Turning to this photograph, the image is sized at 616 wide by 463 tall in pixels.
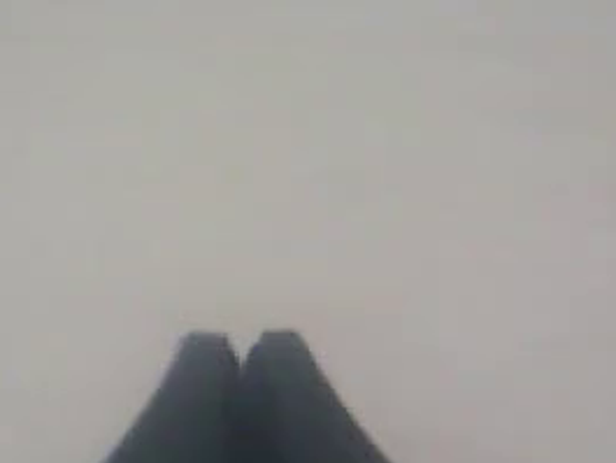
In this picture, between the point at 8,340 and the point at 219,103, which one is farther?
the point at 219,103

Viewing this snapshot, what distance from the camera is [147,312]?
38.9cm

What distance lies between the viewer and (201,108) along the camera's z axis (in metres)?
0.488

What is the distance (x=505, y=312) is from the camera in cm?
39.4

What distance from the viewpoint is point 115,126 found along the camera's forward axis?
476 mm

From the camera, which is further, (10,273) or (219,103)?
(219,103)

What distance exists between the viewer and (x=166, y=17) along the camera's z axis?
0.550 m

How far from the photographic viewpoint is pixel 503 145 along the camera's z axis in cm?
47.3

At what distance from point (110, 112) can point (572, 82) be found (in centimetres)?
20.4

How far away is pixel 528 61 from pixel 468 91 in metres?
0.040

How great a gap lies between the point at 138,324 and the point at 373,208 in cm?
10.5

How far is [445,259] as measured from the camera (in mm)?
414

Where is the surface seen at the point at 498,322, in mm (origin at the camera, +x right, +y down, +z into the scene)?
(63, 30, 391)

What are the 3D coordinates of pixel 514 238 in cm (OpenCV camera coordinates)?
(7.5, 0.2, 42.4)

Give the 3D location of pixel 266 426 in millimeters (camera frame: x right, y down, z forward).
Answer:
(-3, 16, 94)

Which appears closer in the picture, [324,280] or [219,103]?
[324,280]

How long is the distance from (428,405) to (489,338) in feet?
0.124

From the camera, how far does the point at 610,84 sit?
1.672ft

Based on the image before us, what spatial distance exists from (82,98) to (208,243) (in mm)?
115

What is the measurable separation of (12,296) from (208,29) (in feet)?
0.655

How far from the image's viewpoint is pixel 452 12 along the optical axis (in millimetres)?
560
